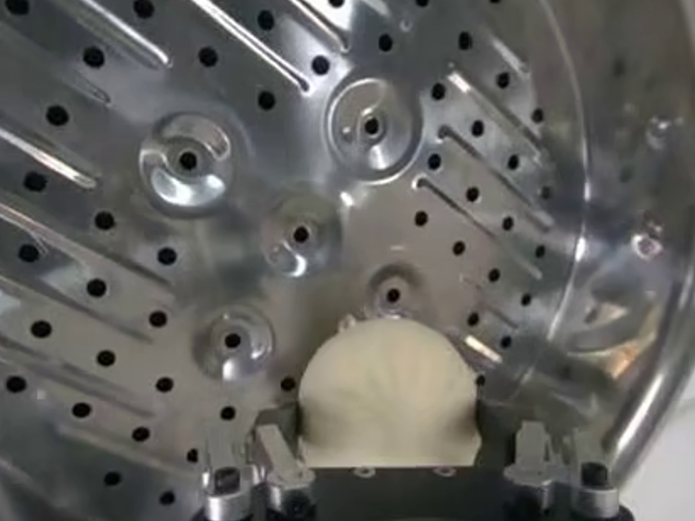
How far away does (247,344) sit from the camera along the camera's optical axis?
231 millimetres

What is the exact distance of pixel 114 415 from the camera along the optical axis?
0.220 meters

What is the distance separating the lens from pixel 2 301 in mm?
198

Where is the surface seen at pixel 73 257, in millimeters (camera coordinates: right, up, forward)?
(-98, 1, 202)

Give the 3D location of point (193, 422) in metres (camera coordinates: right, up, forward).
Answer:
(-0.064, -0.067, 0.231)

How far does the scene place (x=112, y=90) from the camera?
19.3 cm

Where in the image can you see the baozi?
[384, 398]

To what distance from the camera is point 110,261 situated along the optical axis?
8.12 inches

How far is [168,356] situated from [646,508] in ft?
1.456

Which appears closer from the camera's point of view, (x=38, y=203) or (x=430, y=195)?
(x=38, y=203)

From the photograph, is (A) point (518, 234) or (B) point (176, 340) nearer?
(B) point (176, 340)

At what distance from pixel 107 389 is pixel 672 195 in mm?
234

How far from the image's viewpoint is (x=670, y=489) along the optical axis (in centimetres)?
47.3

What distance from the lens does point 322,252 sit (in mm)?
232

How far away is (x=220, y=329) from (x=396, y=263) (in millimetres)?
79

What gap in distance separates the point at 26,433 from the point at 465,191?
0.202 m

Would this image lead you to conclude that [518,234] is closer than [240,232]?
No

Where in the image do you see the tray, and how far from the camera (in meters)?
(161, 220), 0.209 meters

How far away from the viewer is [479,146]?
0.800ft
